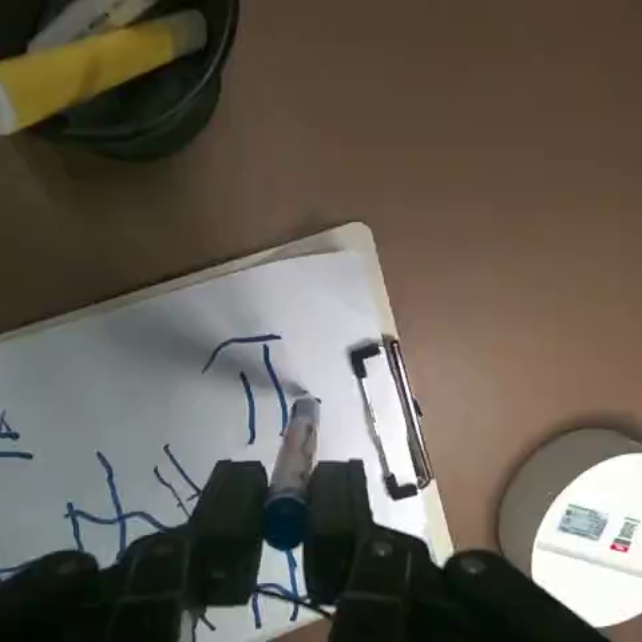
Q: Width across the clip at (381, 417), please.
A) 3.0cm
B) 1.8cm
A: A
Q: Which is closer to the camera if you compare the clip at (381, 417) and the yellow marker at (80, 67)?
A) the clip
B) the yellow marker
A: B
